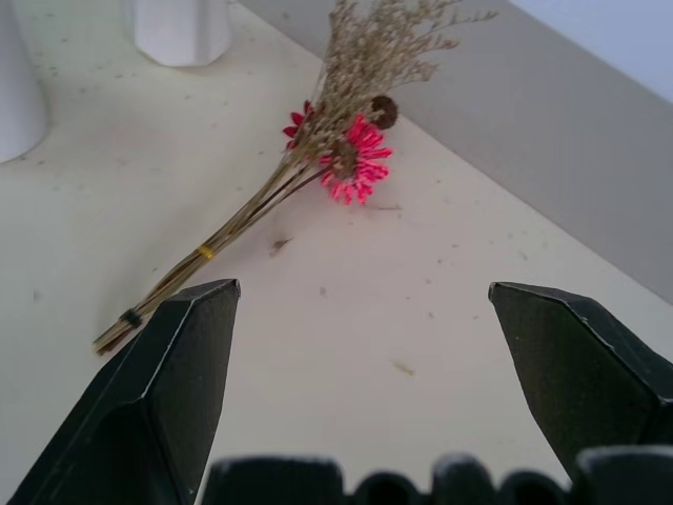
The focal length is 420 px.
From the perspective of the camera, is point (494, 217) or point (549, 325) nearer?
point (549, 325)

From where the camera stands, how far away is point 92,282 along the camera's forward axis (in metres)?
0.215

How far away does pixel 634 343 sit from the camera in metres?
0.067

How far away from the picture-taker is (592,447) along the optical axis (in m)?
0.069

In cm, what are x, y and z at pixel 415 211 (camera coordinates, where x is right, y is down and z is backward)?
(6.6, -3.1, -32.5)

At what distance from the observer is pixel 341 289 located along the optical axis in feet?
0.861

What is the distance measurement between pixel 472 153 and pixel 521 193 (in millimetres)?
59

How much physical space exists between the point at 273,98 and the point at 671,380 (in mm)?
334

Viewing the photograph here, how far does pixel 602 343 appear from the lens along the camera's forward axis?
0.067m

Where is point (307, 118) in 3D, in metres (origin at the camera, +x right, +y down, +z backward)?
(-0.015, -0.087, -0.271)

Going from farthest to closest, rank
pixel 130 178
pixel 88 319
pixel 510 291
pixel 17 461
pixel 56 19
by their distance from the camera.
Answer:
1. pixel 56 19
2. pixel 130 178
3. pixel 88 319
4. pixel 17 461
5. pixel 510 291

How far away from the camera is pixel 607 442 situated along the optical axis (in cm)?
6.6

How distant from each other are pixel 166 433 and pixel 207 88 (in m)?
0.315

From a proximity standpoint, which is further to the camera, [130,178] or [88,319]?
[130,178]

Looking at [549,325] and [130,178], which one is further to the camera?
[130,178]

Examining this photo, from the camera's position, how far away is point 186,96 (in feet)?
1.030

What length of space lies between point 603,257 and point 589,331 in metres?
0.372

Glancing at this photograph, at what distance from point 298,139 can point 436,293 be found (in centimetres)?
14.0

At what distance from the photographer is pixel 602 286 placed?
1.165ft

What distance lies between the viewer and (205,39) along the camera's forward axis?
313 mm

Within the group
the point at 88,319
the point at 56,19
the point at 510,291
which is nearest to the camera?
the point at 510,291

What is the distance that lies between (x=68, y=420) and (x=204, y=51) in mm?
323

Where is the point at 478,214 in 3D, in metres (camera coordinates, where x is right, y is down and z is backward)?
(0.125, -0.032, -0.352)
